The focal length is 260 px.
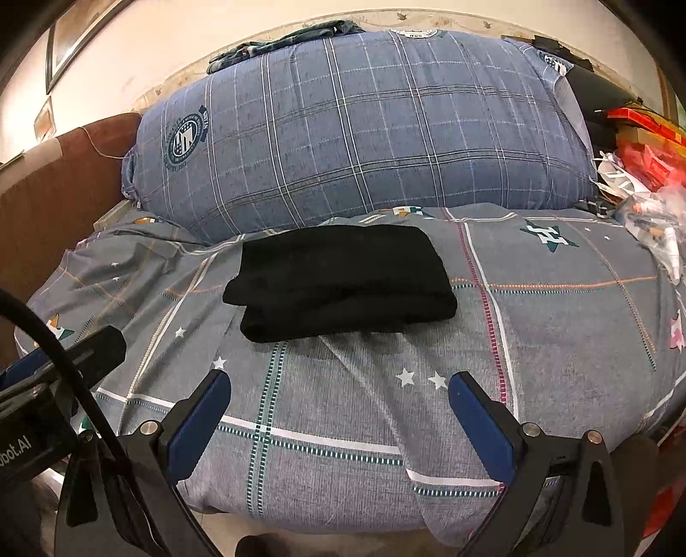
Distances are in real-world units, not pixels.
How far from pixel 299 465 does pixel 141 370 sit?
0.840ft

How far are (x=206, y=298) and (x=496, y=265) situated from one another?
1.319ft

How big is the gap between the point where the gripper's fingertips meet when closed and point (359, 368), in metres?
0.10

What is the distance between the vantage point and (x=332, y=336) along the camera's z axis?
25.2 centimetres

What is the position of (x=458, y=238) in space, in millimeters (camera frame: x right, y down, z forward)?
(168, -81, 340)

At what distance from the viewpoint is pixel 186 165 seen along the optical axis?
1.661ft

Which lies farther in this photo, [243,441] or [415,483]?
[243,441]

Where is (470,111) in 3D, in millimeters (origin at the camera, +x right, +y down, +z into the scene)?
(275, -383, 400)

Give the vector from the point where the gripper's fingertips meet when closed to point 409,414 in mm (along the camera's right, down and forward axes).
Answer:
(54, 56, 57)

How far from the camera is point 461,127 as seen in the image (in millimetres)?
417

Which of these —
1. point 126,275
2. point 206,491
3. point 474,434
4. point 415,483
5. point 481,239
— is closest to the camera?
point 474,434

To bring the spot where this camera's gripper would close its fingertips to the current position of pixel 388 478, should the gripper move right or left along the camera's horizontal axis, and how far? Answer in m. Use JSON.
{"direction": "right", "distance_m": 0.035}

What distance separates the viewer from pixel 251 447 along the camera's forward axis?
193 millimetres

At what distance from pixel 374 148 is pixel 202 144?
0.40 meters

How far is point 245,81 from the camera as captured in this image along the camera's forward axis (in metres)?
0.43

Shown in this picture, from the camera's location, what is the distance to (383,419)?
0.19m

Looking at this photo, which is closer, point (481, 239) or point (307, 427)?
point (307, 427)

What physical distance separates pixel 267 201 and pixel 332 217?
144 millimetres

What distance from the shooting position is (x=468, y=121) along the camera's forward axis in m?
0.41

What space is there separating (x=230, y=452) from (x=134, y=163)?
2.744 ft

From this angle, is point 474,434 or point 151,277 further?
point 151,277

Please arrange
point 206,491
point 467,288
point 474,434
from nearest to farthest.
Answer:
point 474,434 < point 206,491 < point 467,288

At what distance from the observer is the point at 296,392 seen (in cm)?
22.1

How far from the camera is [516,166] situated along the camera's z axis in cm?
42.4

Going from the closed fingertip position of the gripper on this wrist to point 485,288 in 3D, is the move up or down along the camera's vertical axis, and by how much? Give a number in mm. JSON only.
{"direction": "up", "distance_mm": 45}

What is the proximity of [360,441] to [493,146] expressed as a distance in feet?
1.88

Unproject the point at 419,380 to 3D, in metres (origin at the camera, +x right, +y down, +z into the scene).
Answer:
(0.066, 0.070, 0.204)
